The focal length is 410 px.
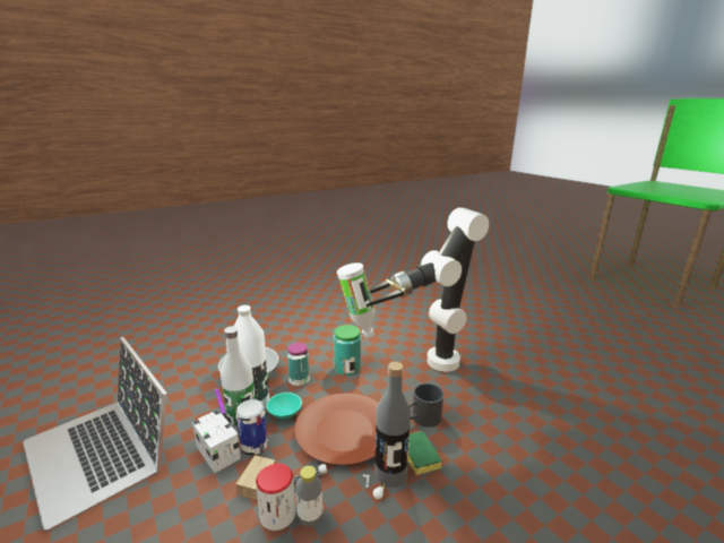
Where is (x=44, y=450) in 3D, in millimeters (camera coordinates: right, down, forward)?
(-780, 441, 1020)

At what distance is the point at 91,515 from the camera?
0.874 metres

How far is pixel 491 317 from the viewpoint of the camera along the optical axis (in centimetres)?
171.2

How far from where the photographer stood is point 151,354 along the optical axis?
143.7 centimetres

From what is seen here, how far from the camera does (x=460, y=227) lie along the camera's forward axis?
121.7 cm

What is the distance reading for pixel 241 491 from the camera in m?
0.916

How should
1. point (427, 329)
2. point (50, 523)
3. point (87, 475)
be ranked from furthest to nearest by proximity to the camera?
point (427, 329) > point (87, 475) > point (50, 523)

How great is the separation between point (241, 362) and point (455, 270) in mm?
635

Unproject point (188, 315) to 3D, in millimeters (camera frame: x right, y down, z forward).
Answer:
(-715, 179, 1709)

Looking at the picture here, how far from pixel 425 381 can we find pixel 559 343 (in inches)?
22.66

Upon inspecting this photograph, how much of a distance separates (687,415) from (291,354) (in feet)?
3.752

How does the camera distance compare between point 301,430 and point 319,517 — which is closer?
point 319,517

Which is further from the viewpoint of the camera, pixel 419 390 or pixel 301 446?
pixel 419 390

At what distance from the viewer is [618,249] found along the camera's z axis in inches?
100.30

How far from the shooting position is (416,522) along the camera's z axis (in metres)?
0.866

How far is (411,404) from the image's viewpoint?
1102mm

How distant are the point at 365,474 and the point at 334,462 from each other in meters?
0.080

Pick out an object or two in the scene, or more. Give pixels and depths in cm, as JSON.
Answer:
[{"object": "bowl", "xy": [284, 405], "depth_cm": 119.1}, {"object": "jar", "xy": [347, 350], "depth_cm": 129.1}, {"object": "plate", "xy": [338, 429], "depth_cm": 110.7}, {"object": "bottle", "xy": [393, 431], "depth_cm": 88.5}]
